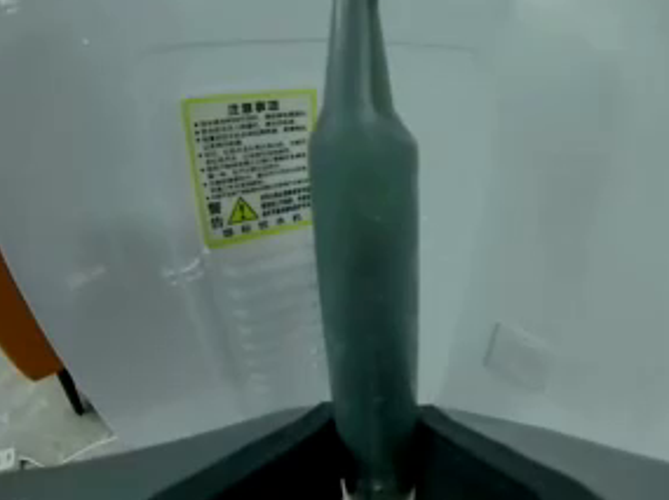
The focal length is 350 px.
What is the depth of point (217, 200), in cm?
15.1
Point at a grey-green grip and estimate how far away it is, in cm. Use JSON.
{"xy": [369, 231], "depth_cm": 7.1}
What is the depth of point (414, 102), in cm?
18.5
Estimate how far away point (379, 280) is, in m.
0.074
